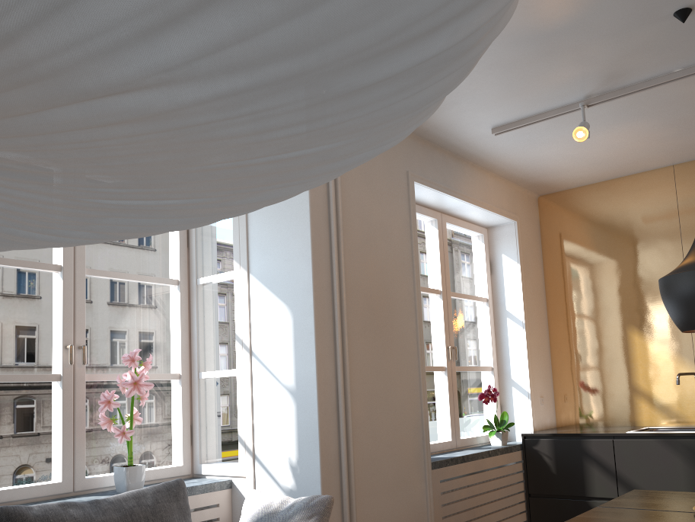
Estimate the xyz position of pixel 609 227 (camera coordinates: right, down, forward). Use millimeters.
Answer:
(2036, -259, 5237)

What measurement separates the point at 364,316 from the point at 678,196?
9.28 feet

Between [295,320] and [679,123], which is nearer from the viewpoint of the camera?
[295,320]

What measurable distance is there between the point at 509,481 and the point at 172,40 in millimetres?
4531

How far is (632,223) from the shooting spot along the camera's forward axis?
513 cm

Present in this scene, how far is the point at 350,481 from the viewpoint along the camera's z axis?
10.6 feet

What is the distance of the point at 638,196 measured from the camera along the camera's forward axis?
16.8 ft

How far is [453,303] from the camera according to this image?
5289 cm

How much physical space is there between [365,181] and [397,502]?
1750 millimetres

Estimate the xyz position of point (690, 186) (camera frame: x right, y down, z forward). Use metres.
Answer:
(2.49, -0.54, 4.91)

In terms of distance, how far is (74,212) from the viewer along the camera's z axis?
0.81 m

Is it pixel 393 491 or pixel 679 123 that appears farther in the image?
pixel 679 123

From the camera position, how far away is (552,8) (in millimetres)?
2911

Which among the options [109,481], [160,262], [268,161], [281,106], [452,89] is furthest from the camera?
[160,262]

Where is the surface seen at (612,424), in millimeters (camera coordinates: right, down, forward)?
(2015, 1236, 5009)

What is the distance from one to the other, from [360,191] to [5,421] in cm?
4996

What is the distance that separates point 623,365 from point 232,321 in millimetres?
53031

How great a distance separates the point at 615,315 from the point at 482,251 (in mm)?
10240

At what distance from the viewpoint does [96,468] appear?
1857 inches

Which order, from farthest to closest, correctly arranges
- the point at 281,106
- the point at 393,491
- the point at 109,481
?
the point at 393,491
the point at 109,481
the point at 281,106

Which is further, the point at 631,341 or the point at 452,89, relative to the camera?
the point at 631,341

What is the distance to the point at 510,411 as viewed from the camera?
5044 millimetres

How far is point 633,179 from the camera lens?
5.17 meters
